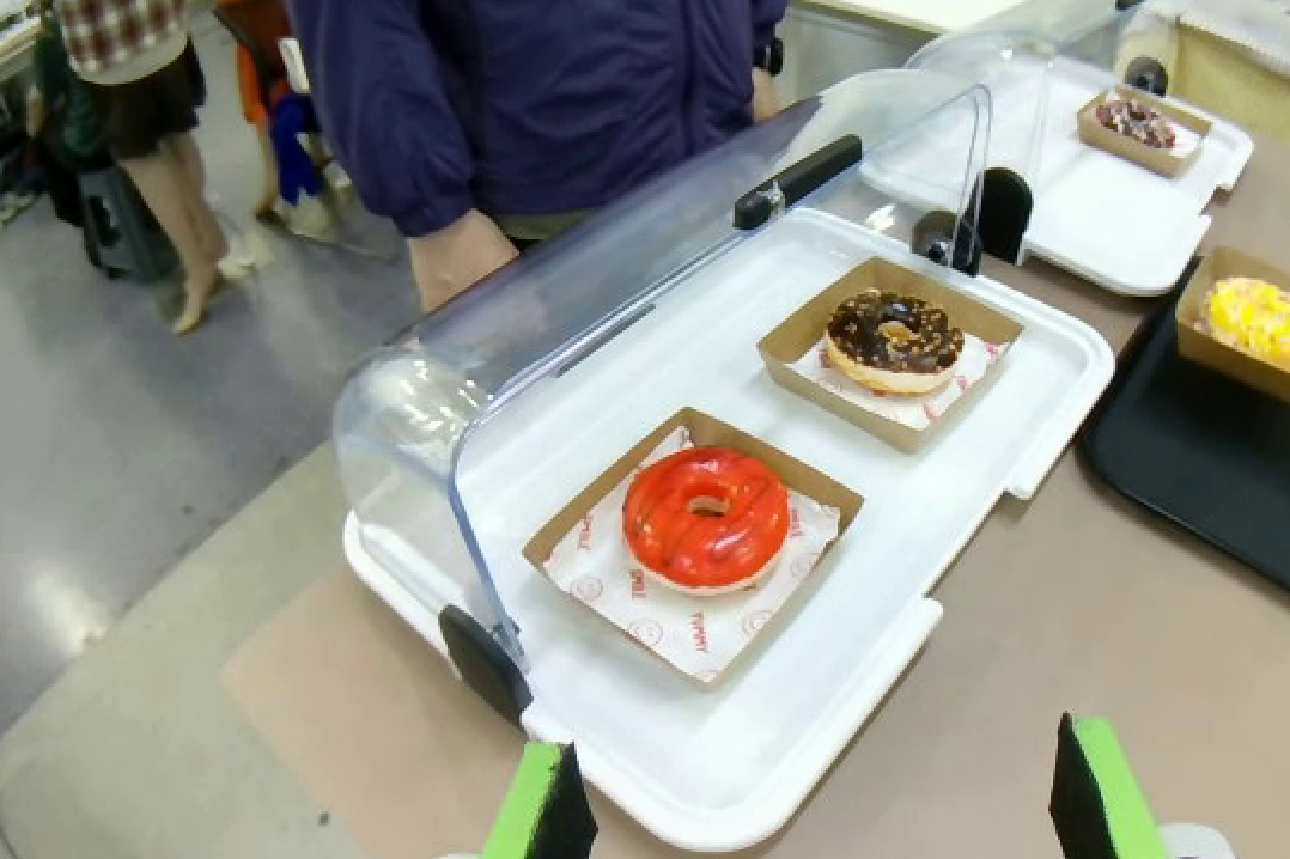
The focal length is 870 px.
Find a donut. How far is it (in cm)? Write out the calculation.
Location: (709, 510)
Edge pixels: (623, 521), (788, 521)
Span in pixels = 788 - 623 = 165 px
Actual span: about 8.8 cm
Distance = focal length * actual span / span in pixels = 870 * 8.8 / 165 = 46.4 cm
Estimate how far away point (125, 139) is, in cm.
169.9
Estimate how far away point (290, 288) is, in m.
2.122
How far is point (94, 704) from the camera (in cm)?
127.3
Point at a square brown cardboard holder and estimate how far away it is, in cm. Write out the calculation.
Location: (788, 343)
Edge pixels: (807, 304), (980, 396)
Span in pixels = sqrt((980 - 807)^2 + (396 - 304)^2) = 196 px
Actual span: about 13.5 cm
Distance = focal length * actual span / span in pixels = 870 * 13.5 / 196 = 59.9 cm
